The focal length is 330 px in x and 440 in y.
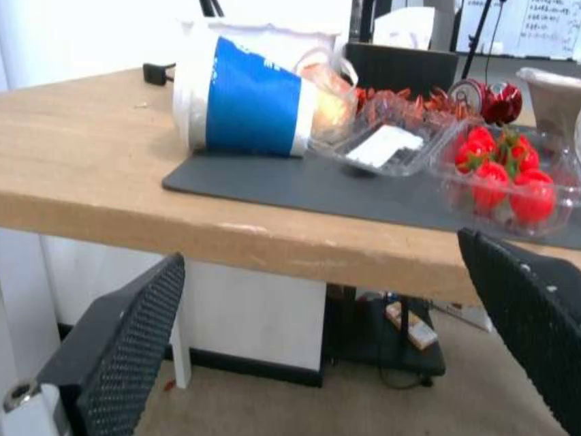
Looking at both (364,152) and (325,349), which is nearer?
(364,152)

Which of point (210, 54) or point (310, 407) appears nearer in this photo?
point (210, 54)

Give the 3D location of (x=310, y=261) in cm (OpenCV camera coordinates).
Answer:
(1.3, 2.0, 19.9)

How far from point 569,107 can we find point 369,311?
950 mm

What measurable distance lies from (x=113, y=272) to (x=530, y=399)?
1.39 m

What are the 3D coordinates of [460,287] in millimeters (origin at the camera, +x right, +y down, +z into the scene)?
(99, 30, 191)

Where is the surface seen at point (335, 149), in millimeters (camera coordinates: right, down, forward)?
(42, -47, 307)

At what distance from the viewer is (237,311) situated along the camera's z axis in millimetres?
1012

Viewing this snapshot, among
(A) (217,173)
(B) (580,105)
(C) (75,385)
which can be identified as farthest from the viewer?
(B) (580,105)

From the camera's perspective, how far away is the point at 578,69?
2.39 meters

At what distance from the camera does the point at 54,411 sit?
6.2cm

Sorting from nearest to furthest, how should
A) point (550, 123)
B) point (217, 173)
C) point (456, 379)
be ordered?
1. point (217, 173)
2. point (550, 123)
3. point (456, 379)

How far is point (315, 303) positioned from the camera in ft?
3.19

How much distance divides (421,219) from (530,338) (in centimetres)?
15.0

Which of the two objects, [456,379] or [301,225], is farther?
[456,379]

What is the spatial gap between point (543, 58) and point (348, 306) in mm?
2180

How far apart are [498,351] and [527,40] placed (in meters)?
1.78

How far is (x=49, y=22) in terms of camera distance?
2.690 feet

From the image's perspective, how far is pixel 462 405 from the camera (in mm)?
1043

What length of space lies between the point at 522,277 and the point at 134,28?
91.1 cm

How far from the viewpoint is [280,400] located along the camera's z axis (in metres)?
1.01

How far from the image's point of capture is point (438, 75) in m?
0.65

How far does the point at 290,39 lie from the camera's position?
36.1 centimetres
